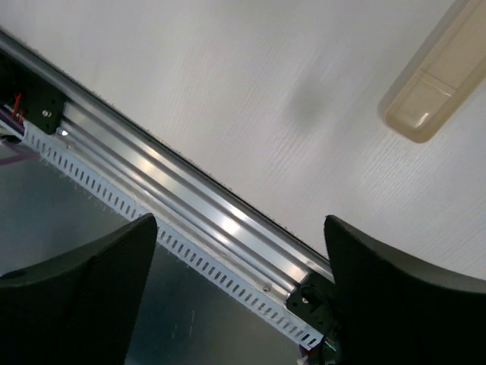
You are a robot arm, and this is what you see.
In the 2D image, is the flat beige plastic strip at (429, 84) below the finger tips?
No.
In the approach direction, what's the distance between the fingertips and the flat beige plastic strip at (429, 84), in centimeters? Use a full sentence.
The remaining forward travel before the fingers are even with the flat beige plastic strip at (429, 84) is 15.8 cm.
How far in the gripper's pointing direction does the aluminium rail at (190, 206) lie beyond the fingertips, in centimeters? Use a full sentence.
In the gripper's forward direction, the gap from the tips to the aluminium rail at (190, 206) measures 15.1 cm.
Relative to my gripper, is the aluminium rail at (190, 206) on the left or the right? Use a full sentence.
Relative to my fingers, the aluminium rail at (190, 206) is on my left.
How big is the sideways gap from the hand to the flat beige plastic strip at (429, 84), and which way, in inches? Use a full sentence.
Measured sideways from the fingers, the position of the flat beige plastic strip at (429, 84) is 6.7 in right.
